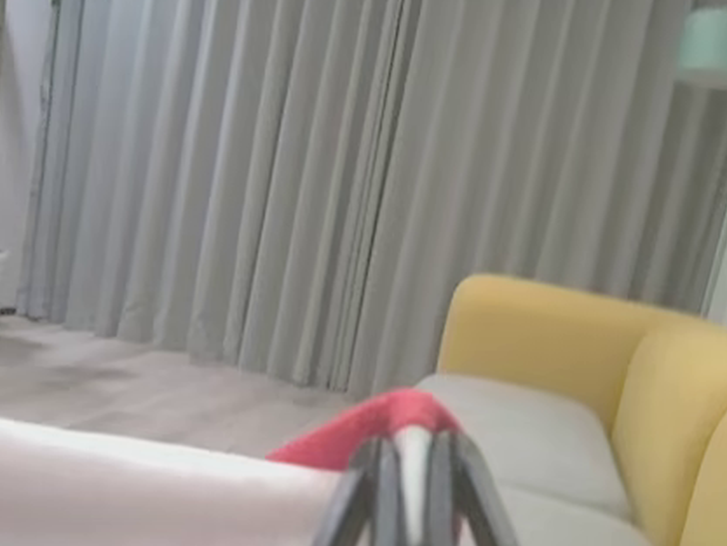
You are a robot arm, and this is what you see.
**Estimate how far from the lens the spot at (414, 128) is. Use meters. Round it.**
3.7

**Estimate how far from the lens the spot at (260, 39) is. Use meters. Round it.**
3.9

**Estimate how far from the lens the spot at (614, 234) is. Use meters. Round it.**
3.6

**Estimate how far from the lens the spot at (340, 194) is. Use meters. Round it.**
3.8

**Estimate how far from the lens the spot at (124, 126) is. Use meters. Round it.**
4.0

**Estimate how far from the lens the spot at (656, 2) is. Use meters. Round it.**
3.5

